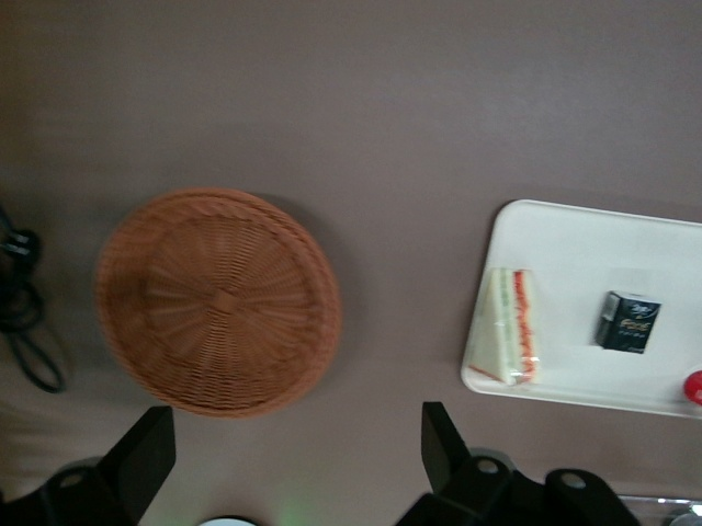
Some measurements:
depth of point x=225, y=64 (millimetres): 479
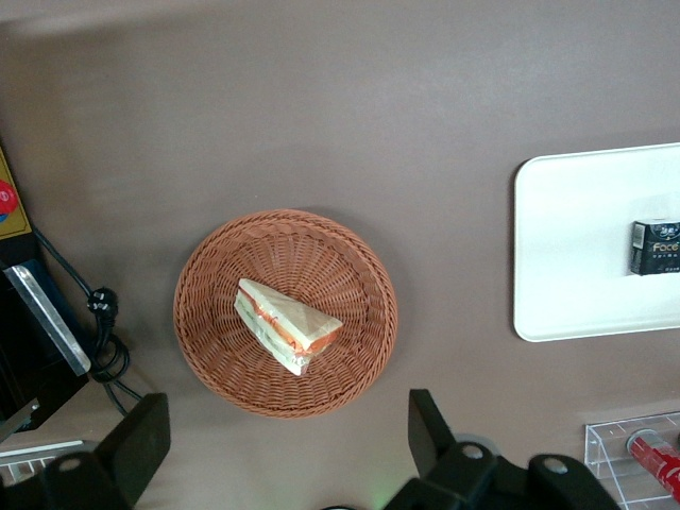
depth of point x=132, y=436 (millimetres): 117
